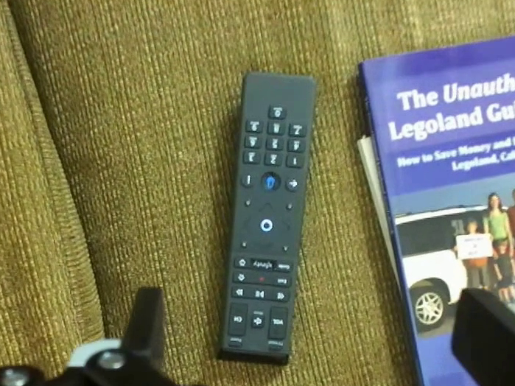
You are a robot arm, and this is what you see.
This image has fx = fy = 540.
Tap the book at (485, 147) on its left side, camera view. Does the book end up closer or farther, relative to the black remote?
farther

If some code reports x(the black remote) > x(the book) for this photo, which way across the image, right or left, does its x-axis run?
left

